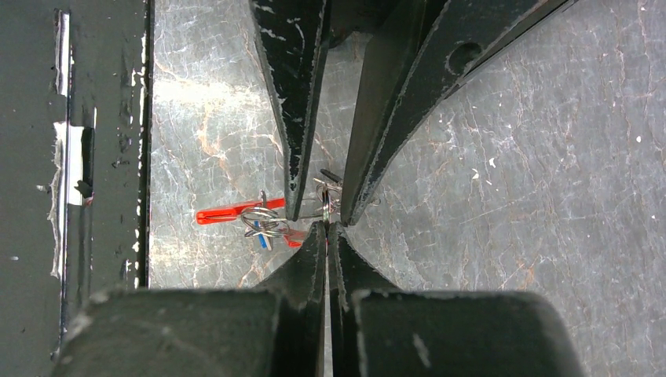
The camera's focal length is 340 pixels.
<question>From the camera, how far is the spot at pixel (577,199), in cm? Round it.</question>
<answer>About 40cm.</answer>
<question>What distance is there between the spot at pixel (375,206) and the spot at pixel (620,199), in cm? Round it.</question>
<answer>About 31cm.</answer>
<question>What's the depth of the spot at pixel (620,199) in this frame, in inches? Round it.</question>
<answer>About 16in.</answer>
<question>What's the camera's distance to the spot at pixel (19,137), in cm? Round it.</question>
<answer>About 29cm.</answer>
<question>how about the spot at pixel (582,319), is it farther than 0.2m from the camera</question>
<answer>Yes.</answer>
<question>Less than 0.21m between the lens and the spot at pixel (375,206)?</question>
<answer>No.</answer>
